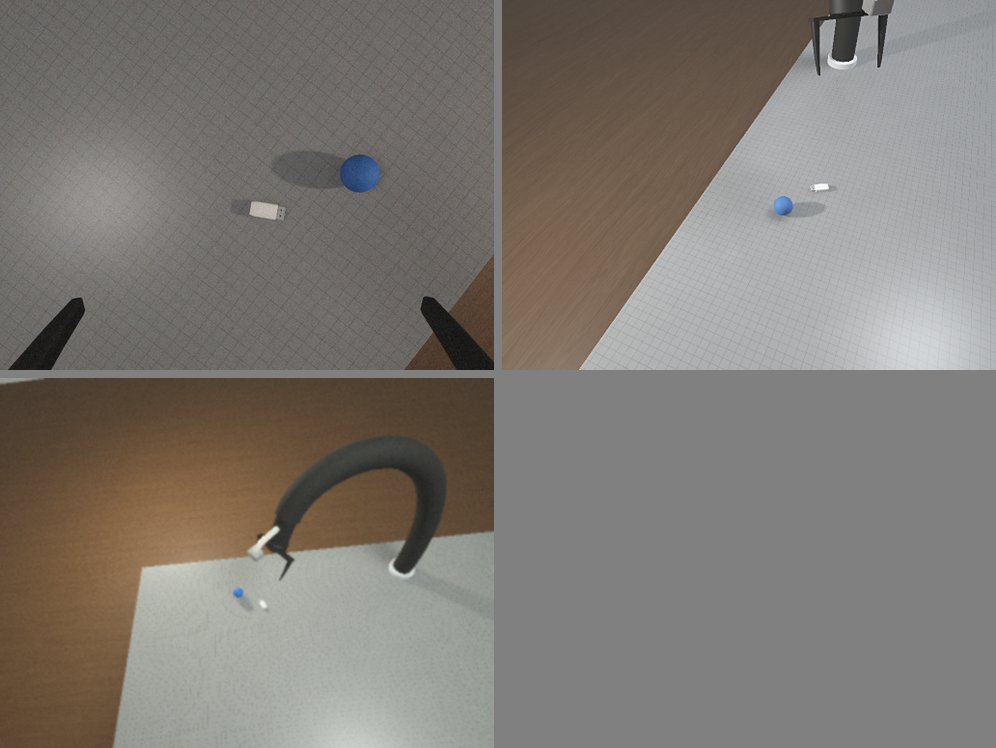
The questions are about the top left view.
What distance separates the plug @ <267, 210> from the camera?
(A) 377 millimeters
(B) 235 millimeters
(A) 377 millimeters
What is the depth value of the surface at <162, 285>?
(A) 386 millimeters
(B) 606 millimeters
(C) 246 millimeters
(A) 386 millimeters
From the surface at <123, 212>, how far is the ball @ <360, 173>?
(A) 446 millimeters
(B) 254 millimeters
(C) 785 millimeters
(B) 254 millimeters
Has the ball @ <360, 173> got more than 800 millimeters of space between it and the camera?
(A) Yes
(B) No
(B) No
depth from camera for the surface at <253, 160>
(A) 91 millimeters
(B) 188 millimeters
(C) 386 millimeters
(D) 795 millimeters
(C) 386 millimeters
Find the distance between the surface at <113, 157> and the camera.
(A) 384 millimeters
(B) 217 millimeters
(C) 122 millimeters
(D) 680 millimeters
(A) 384 millimeters
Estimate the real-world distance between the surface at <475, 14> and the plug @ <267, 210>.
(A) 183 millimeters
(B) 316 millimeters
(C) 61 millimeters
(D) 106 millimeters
(B) 316 millimeters
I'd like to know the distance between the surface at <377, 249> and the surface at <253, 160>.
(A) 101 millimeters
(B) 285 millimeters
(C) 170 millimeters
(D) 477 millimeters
(C) 170 millimeters
